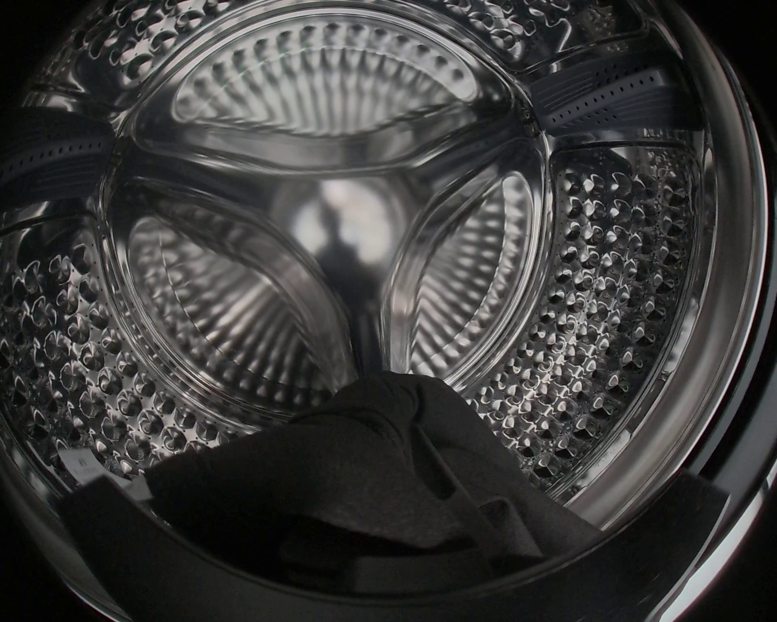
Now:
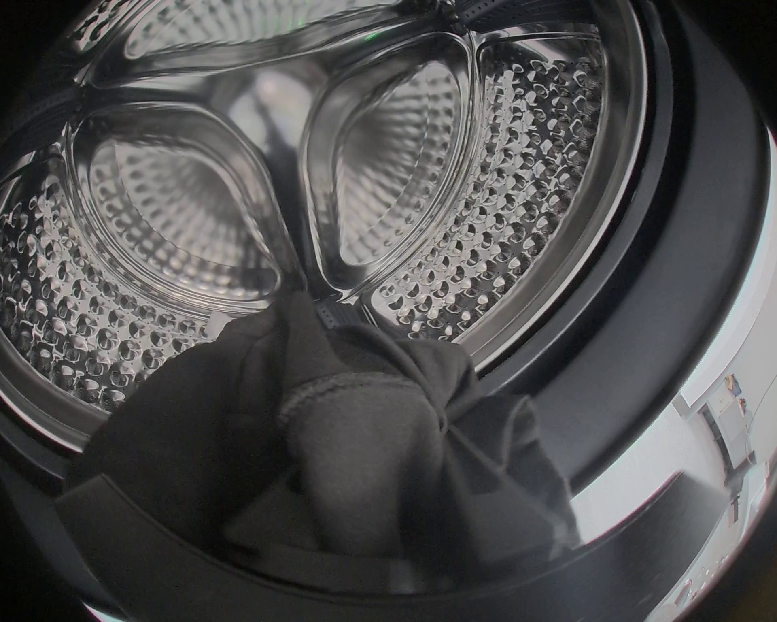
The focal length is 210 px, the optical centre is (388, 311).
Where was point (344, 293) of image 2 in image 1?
hidden
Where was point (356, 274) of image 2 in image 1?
hidden
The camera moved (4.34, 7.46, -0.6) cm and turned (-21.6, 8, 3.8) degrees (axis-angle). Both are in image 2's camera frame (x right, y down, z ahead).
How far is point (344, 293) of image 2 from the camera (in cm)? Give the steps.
Same point in image 1: hidden, so can't triangulate
Depth by eye ≈ 30.3 cm
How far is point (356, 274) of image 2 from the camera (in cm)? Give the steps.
Same point in image 1: hidden, so can't triangulate
Depth by eye ≈ 30.5 cm
